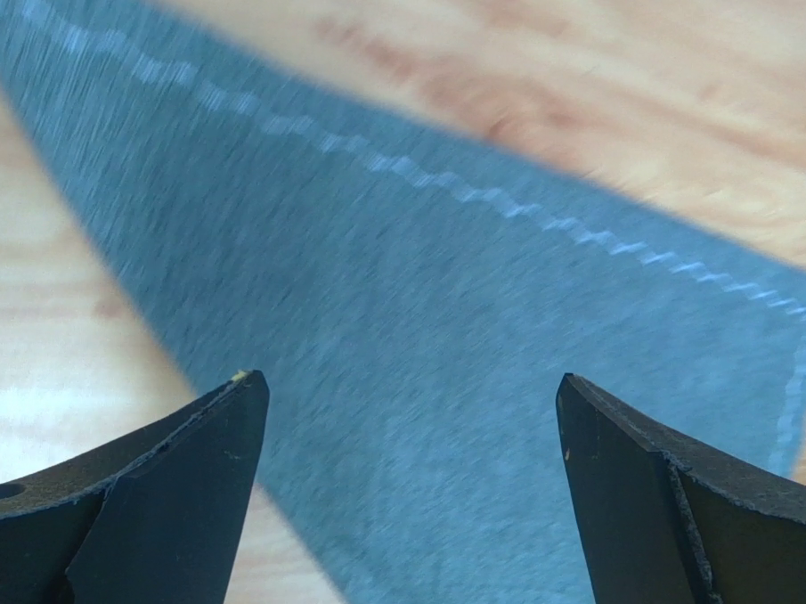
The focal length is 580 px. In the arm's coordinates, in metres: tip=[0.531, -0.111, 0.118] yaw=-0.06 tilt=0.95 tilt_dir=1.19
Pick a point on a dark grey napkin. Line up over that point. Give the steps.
Dark grey napkin: pixel (345, 252)
Spot straight below the gripper: (315, 364)
Gap right in the picture ~ 0.010 m
Gap up in the picture ~ 0.046 m
Picture right, in the arm's axes = (cos(yaw), sin(yaw)) = (cos(-0.06), sin(-0.06)) = (0.998, -0.060)
Picture up, in the arm's axes = (-sin(yaw), cos(yaw)) = (0.060, 0.998)
Move = gap right * picture right + gap up * picture up = 0.010 * (0.998, -0.060) + 0.046 * (0.060, 0.998) = (0.013, 0.045) m
New position = tip + move = (0.531, -0.111) + (0.013, 0.045) = (0.544, -0.066) m
Distance to move = sqrt(0.013**2 + 0.045**2) = 0.047 m
Lined up already (within 0.02 m)? 0.047 >= 0.02, so no
